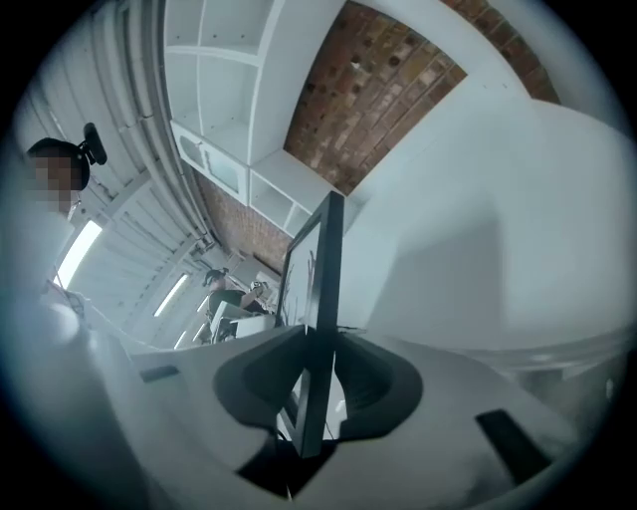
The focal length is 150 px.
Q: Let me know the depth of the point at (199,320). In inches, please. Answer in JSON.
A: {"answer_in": 138.7}
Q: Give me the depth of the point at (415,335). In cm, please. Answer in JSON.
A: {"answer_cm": 14.2}
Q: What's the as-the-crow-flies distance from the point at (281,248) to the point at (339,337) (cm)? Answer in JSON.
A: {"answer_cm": 188.8}
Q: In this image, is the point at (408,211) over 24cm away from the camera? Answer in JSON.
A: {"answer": true}
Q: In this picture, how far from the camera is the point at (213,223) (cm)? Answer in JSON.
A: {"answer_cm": 262.6}
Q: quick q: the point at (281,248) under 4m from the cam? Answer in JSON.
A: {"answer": true}
